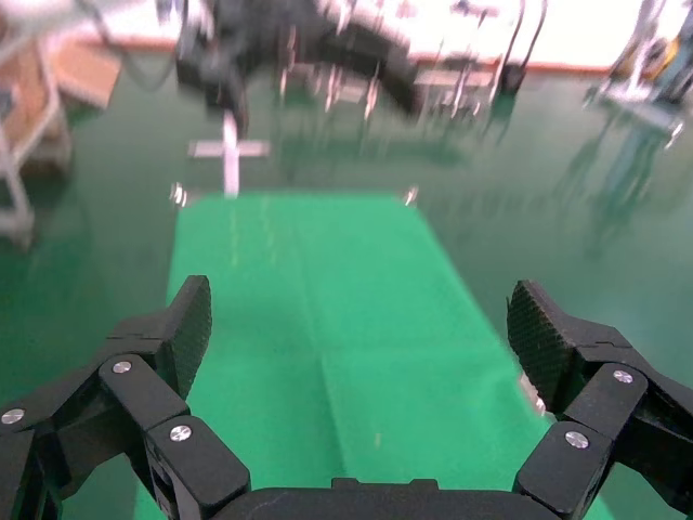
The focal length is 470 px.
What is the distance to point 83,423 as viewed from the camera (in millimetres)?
89

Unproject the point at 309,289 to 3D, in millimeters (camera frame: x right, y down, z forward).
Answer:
(-76, 60, 946)

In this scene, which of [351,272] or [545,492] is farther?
[351,272]

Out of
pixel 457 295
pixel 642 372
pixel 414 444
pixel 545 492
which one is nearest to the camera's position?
pixel 545 492

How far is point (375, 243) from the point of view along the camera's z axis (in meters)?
1.079

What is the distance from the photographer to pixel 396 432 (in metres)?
0.702

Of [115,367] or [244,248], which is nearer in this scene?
[115,367]

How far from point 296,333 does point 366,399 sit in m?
0.184

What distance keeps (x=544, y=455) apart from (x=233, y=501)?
0.051 m

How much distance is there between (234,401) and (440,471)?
32.3cm

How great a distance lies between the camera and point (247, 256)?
1025mm

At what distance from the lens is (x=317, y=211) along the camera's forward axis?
1.173 metres

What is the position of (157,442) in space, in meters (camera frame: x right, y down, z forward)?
(-0.032, 0.031, 0.078)

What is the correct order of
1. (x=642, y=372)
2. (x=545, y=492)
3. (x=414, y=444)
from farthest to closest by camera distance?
(x=414, y=444), (x=642, y=372), (x=545, y=492)

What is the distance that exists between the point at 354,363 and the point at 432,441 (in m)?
0.182

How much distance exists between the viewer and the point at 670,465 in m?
0.094

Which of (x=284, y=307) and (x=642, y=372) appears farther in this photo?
(x=284, y=307)

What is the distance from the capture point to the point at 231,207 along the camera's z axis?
1.181m

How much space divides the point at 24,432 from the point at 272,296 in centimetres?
85.1

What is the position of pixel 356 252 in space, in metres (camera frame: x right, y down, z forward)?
(0.021, -0.015, 1.047)

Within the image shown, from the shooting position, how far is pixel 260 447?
669mm

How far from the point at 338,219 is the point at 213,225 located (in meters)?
0.297

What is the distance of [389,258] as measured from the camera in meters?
1.038
